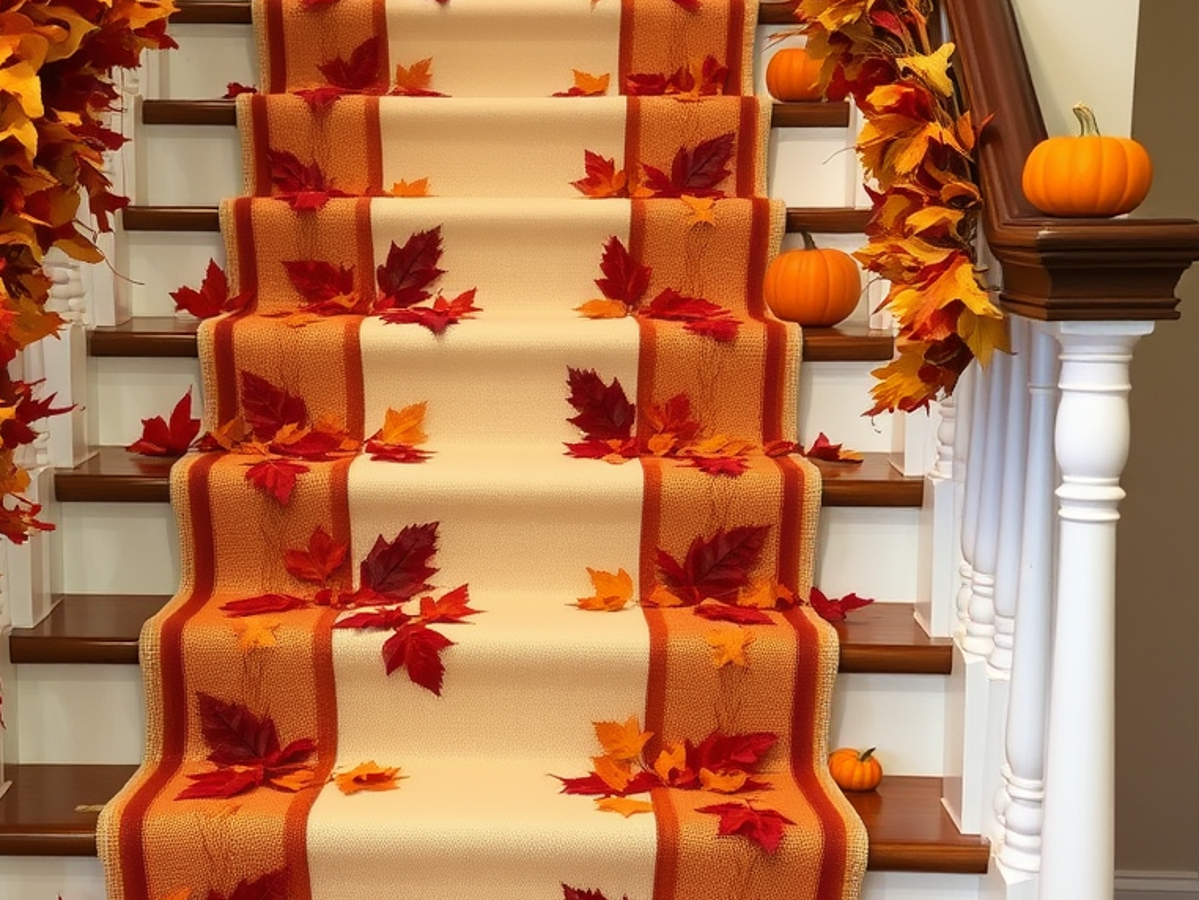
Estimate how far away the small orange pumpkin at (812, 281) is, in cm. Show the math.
Endpoints: (763, 281), (861, 281)
True size ~ 13.4 cm
Apparent size = 861 - 763 = 98 px
Focal length ~ 1820 px
Depth = focal length * true size / apparent size = 1820 * 13.4 / 98 = 248.9 cm
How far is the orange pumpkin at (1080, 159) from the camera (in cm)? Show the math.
Endpoints: (1022, 170), (1153, 170)
True size ~ 11.8 cm
Apparent size = 1153 - 1022 = 131 px
Depth = focal length * true size / apparent size = 1820 * 11.8 / 131 = 163.9 cm
